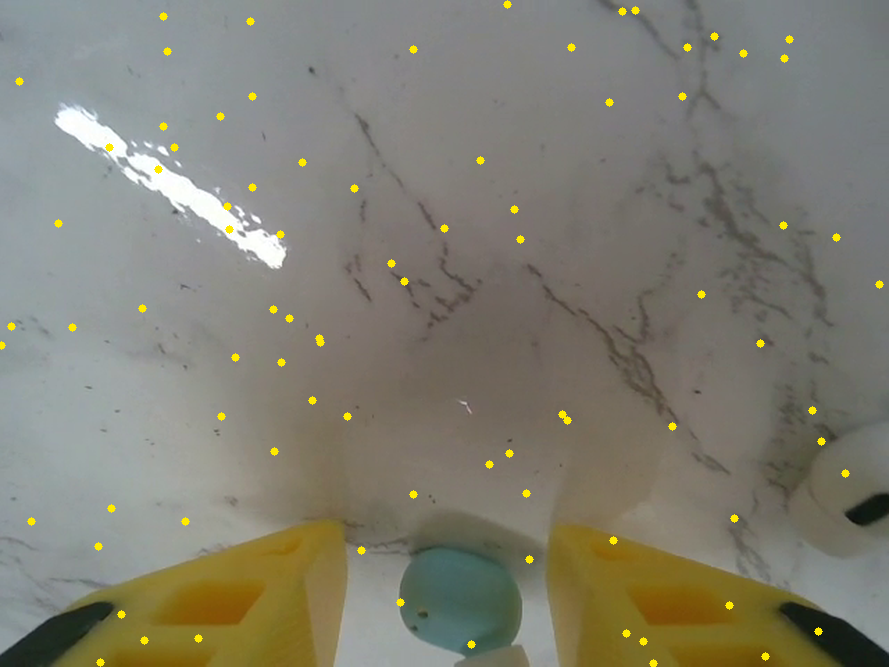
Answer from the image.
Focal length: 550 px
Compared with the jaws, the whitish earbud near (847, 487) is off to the right.
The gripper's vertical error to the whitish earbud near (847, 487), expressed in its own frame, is 0.9 inches up.
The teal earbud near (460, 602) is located 0.4 inches from the end effector's fingertips.
